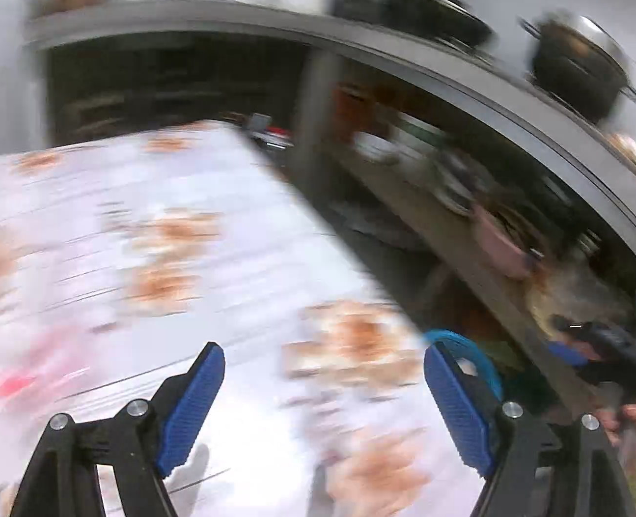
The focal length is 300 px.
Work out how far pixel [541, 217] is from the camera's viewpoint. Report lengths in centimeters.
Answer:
71.2
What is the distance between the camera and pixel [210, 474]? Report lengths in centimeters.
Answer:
15.9
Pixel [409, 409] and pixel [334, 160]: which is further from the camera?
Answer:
pixel [334, 160]
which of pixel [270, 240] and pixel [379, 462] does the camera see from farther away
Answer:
pixel [270, 240]
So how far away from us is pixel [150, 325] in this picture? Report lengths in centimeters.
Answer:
23.1
